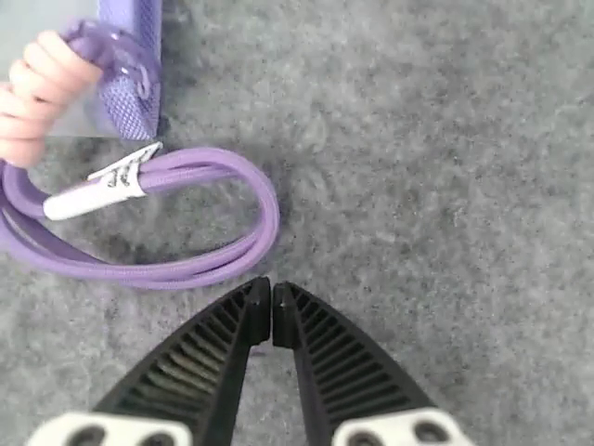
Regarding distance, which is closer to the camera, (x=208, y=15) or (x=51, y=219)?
(x=51, y=219)

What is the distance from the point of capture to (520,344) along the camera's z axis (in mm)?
139

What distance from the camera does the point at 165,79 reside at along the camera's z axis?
14.6 centimetres

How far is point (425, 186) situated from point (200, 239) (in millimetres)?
79

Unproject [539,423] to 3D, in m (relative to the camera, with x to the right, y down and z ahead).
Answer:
(0.076, 0.065, 0.136)

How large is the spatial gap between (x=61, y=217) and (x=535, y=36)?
17.4cm

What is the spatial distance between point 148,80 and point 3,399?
0.353ft

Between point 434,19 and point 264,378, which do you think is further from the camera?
point 434,19

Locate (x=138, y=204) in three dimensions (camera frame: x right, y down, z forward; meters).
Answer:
(-0.056, -0.006, 0.139)

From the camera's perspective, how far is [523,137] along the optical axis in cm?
15.0

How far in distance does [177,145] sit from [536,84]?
13.0cm

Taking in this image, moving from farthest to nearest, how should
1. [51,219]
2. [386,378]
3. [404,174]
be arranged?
[404,174]
[51,219]
[386,378]

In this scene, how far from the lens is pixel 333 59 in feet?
0.493

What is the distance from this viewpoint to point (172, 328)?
13.5cm

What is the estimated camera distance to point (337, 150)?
0.146m

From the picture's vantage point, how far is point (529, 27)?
0.513ft

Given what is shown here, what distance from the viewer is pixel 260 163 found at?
143 mm
